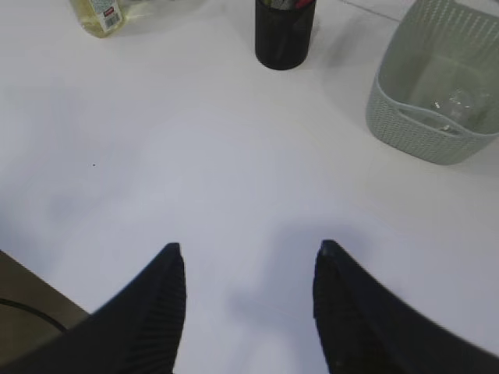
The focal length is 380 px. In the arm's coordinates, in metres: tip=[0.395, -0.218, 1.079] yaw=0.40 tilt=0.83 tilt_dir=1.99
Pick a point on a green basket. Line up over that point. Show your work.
Green basket: at (413, 132)
Going straight down, the gripper lands at: (247, 310)
Offset right in the picture ≈ 0.191 m
Offset up in the picture ≈ 0.186 m
Picture right, in the arm's axes = (cos(yaw), sin(yaw)) = (cos(0.40), sin(0.40)) = (0.921, 0.389)
Picture up, in the arm's axes = (-sin(yaw), cos(yaw)) = (-0.389, 0.921)
Move = offset right × picture right + offset up × picture up = 0.191 × (0.921, 0.389) + 0.186 × (-0.389, 0.921) = (0.104, 0.246) m
Goal = tip + move = (0.395, -0.218) + (0.104, 0.246) = (0.499, 0.028) m
Length of the move = √(0.104² + 0.246²) = 0.267 m
Already lined up (within 0.02 m)? 0.267 ≥ 0.02, so no
